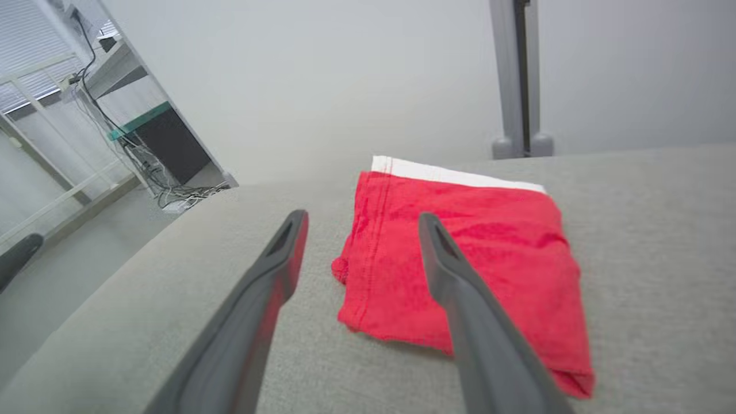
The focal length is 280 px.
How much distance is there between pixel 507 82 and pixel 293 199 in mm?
438

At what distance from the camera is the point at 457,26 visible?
0.488 m

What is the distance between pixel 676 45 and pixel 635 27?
6.5 cm

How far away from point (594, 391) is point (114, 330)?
457 mm

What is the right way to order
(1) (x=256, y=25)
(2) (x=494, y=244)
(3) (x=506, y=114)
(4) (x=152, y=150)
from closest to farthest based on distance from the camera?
(2) (x=494, y=244), (3) (x=506, y=114), (1) (x=256, y=25), (4) (x=152, y=150)

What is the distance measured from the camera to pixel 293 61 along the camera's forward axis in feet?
2.177

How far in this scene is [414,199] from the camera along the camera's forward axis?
0.741 ft

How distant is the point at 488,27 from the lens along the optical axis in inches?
18.61

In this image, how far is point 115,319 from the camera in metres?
0.337

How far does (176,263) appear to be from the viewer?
0.399 m

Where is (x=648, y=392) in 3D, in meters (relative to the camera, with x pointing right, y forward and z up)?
(0.136, 0.126, -0.092)

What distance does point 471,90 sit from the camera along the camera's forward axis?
54.5 cm

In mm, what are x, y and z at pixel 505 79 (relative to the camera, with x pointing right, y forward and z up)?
(257, 512, 226)

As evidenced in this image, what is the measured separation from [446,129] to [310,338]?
525 mm

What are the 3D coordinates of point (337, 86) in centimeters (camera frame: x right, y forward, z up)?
(-6.7, 65.9, 27.1)

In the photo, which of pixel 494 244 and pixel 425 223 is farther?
pixel 494 244

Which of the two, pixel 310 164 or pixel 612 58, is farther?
pixel 310 164

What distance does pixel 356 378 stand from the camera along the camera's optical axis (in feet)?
0.593

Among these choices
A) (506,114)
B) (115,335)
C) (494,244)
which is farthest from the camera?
(506,114)

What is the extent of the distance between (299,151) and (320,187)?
1.483 feet

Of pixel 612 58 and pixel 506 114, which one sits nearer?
pixel 612 58

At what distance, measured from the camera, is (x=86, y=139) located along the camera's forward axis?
231.9cm

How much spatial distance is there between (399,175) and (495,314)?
187mm
